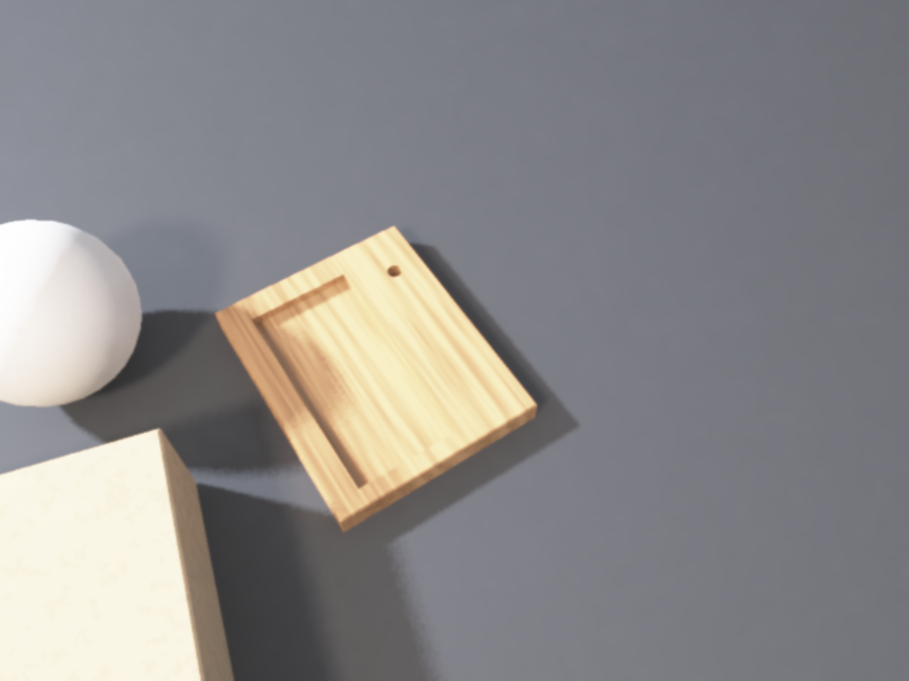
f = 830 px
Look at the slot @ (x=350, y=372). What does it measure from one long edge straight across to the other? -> 35 millimeters
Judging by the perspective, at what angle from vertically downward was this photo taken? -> 32 degrees
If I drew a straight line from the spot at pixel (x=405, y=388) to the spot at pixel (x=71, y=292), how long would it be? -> 102 millimeters
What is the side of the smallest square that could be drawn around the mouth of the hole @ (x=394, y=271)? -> 5 millimeters
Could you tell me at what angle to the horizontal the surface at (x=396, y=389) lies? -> 0 degrees
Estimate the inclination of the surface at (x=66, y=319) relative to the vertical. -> 39 degrees
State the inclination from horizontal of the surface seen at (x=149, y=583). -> 0 degrees
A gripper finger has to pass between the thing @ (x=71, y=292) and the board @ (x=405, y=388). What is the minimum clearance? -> 24 millimeters
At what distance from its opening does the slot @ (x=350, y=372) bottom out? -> 4 millimeters
